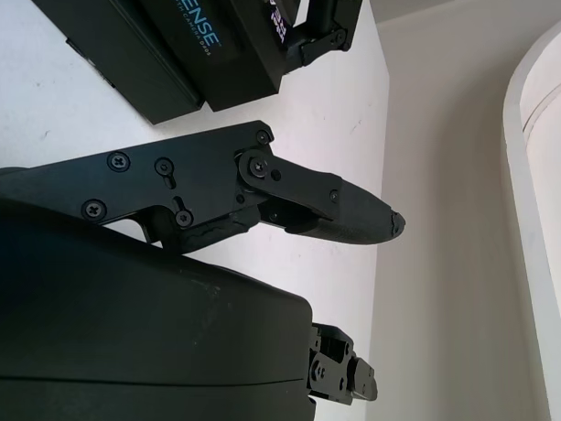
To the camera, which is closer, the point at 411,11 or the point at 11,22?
the point at 11,22

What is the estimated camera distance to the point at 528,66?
0.608 m

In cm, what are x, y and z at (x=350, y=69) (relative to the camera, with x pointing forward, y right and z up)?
(59.0, 11.7, 23.4)

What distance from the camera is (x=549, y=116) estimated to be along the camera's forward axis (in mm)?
653

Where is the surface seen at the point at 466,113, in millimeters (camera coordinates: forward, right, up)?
(705, 370, 192)

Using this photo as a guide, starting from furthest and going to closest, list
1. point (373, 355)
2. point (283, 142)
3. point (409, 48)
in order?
point (409, 48)
point (373, 355)
point (283, 142)

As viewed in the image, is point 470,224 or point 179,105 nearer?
point 179,105

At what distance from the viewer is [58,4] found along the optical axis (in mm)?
160

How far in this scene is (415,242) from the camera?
0.630m

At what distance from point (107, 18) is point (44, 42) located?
0.033 m

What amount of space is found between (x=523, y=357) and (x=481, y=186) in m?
0.282

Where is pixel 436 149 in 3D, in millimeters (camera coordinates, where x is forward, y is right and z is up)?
(696, 305, 119)

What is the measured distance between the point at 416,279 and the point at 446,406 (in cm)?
18.9

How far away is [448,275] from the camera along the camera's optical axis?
1.904 feet

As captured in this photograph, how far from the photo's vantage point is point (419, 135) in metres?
0.727

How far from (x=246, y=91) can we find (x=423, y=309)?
0.505 m

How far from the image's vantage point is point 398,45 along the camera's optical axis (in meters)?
0.868

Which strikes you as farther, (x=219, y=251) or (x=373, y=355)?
(x=373, y=355)

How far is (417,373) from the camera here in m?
0.536

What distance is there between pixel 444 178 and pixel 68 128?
2.084 feet

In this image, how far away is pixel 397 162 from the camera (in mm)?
719

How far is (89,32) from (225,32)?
6.5 cm

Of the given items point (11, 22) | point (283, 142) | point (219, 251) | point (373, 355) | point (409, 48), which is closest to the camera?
point (11, 22)
